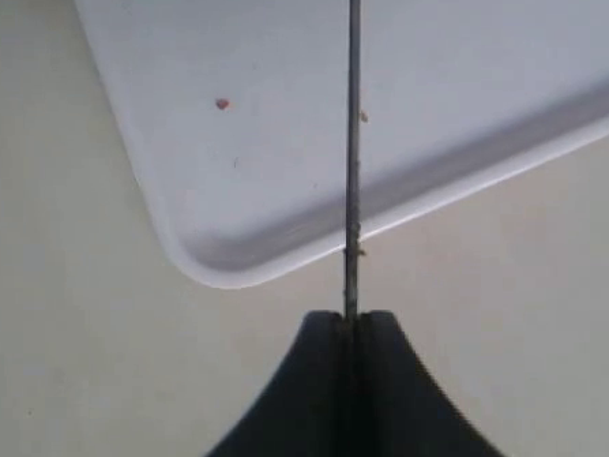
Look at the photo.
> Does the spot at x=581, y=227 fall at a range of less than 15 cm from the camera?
No
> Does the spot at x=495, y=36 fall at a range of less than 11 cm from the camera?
No
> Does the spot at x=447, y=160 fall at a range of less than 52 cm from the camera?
Yes
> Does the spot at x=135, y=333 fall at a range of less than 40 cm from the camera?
Yes
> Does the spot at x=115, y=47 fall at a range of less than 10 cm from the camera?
No
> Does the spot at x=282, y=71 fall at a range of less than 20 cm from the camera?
No
